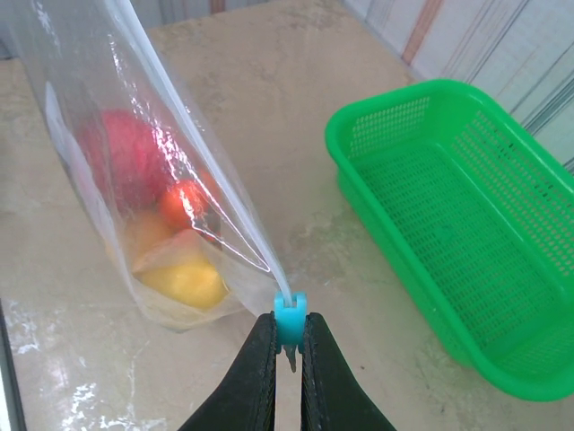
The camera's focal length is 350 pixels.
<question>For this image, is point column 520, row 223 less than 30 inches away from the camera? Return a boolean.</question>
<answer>True</answer>
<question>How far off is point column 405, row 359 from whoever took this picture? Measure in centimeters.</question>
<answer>40.2 centimeters</answer>
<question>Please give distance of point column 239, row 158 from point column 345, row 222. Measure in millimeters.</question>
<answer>181 millimeters</answer>
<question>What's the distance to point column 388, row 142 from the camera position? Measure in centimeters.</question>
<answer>53.3 centimeters</answer>
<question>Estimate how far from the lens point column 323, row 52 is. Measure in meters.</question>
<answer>0.665 meters</answer>
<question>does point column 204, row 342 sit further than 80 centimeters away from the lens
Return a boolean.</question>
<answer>False</answer>
